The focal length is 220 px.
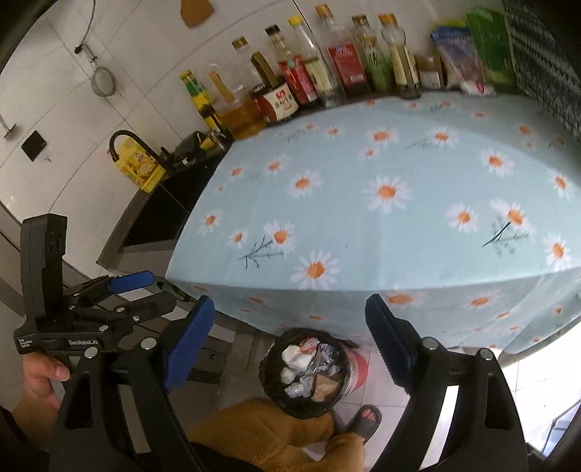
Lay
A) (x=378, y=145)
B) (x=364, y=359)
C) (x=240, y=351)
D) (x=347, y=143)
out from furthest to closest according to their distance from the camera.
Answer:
(x=240, y=351) → (x=364, y=359) → (x=347, y=143) → (x=378, y=145)

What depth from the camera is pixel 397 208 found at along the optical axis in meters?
0.236

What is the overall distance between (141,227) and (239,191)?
1.721 feet

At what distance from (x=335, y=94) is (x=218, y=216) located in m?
0.379

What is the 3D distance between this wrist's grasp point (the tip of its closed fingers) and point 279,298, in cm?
16.2

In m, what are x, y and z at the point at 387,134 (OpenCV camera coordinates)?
(0.167, -0.178, 0.316)

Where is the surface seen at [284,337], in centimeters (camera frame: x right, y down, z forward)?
(-1.1, 27.2, 59.1)

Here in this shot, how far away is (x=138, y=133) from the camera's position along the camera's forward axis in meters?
0.712

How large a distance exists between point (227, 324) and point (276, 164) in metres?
1.030

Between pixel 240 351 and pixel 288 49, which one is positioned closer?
pixel 288 49

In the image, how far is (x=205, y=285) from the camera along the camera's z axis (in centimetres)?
32.9

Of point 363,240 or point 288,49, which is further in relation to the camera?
point 288,49

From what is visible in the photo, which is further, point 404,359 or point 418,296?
point 418,296

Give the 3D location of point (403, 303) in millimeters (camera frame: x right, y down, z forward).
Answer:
(126, 68, 213)

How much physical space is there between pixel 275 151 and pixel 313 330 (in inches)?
17.91

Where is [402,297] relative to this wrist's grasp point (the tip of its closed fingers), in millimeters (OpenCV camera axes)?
(116, 21, 71)

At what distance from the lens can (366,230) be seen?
24.0 cm

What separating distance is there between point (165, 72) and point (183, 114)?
17.8 centimetres

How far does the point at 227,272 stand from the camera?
30.3 cm

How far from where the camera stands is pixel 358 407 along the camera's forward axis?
0.737 meters

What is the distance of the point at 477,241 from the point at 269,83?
0.503m

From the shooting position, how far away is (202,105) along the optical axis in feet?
1.714

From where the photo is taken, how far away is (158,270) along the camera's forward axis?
40.2 cm

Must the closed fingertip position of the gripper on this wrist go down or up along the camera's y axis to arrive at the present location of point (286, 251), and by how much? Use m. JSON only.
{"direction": "up", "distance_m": 0.024}

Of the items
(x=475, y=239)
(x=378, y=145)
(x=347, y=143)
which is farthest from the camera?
(x=347, y=143)

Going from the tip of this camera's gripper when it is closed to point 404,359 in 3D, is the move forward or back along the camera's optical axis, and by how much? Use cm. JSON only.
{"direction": "back", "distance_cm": 6.2}

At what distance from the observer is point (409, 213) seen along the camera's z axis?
0.224 meters
